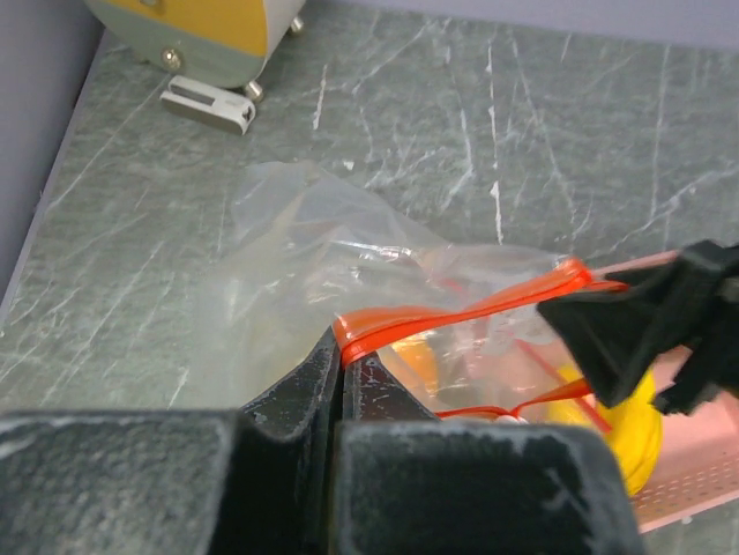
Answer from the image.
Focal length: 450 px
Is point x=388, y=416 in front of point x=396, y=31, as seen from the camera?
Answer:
Yes.
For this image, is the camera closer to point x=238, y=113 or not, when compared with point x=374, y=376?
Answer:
No.
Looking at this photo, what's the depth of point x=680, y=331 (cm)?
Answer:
20.4
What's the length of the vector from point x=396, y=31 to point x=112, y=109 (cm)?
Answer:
38.1
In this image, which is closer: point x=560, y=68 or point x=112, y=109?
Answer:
point x=112, y=109
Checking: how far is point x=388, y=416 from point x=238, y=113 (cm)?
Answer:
50.7
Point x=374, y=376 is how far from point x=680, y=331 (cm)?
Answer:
17.2
